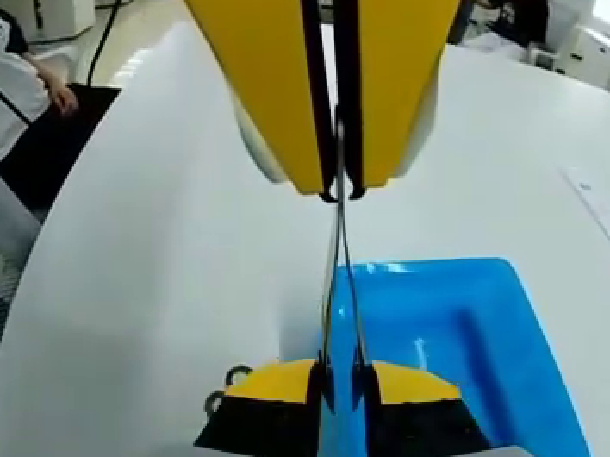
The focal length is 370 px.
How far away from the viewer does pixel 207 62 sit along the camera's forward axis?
478 mm

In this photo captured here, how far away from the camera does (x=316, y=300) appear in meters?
0.240

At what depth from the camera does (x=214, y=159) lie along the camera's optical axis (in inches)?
13.01

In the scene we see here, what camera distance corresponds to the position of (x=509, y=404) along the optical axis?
183 mm

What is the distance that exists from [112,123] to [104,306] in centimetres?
23.2

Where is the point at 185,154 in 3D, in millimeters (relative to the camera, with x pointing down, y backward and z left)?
(-69, -331, 116)

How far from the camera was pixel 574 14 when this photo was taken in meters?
1.479

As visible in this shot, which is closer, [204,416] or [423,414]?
[423,414]

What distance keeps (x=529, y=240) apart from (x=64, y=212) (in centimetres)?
41.9

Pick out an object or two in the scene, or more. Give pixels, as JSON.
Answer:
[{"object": "tweezers", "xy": [342, 230]}]

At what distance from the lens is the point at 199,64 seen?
1.557 feet

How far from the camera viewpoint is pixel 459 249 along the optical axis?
0.283 m

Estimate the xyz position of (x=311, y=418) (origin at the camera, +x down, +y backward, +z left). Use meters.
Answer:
(0.047, -0.081, 0.000)

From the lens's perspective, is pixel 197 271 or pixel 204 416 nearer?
pixel 204 416

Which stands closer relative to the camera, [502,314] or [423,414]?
[423,414]

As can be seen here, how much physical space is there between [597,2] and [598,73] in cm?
186.6

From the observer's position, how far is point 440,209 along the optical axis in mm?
314
